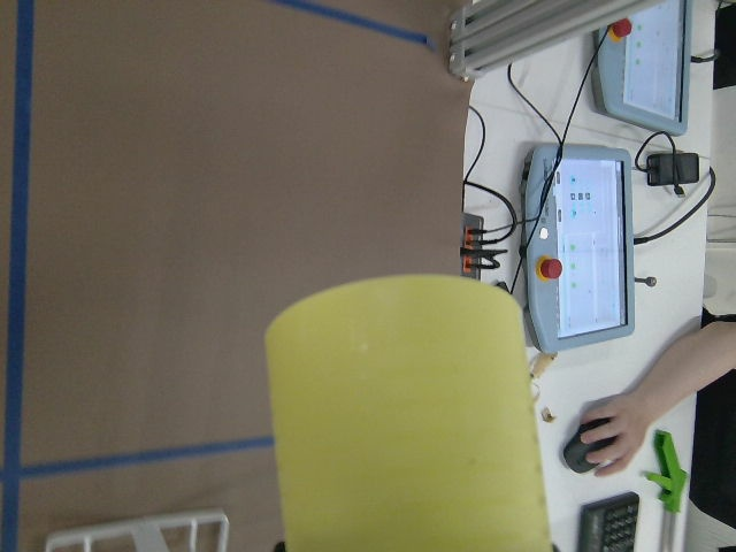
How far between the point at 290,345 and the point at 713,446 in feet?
3.901

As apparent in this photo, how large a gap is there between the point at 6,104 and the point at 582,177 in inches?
27.64

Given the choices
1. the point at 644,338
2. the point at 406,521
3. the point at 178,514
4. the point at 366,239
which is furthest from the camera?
the point at 644,338

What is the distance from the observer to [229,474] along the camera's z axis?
1.498ft

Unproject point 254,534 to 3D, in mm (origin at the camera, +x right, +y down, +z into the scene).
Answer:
(-102, 231, 471)

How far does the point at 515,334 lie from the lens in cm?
12.1

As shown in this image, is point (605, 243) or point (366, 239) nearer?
point (366, 239)

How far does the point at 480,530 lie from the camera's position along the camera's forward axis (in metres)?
0.099

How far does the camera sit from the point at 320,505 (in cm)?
10.5

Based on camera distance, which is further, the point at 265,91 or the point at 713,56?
the point at 713,56

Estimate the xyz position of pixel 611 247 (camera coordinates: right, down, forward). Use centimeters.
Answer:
(37.3, -4.1, 82.0)

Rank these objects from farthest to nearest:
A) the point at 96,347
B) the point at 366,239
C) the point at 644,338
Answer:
the point at 644,338 → the point at 366,239 → the point at 96,347

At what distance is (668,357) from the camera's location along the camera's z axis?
3.101ft

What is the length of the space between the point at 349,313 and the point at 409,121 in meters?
0.458

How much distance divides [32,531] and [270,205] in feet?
1.000

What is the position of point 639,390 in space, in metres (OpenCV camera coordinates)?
(0.459, 0.197, 0.902)

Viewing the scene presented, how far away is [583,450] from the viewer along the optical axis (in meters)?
0.824

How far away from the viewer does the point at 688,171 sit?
935 millimetres

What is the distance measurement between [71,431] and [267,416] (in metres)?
0.153

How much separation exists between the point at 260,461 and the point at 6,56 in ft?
1.202

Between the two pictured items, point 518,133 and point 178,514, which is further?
point 518,133

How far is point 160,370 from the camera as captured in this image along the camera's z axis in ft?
1.390

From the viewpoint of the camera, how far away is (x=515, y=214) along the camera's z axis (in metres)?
0.688
